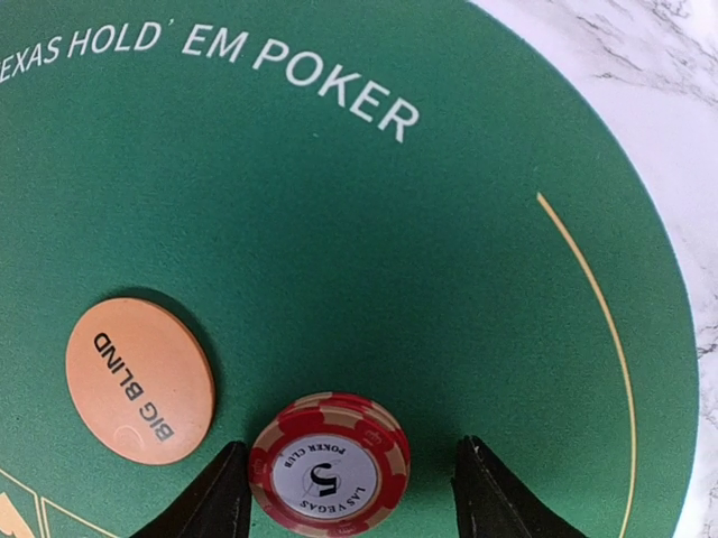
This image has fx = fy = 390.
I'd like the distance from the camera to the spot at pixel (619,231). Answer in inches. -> I'd estimate 3.8 in.
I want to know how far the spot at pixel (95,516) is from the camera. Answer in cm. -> 9.5 cm from the camera.
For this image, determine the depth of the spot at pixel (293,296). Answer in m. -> That's 0.095 m.
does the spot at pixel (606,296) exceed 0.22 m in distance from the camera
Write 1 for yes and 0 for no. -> 0
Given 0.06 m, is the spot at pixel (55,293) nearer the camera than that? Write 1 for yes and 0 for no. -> 0
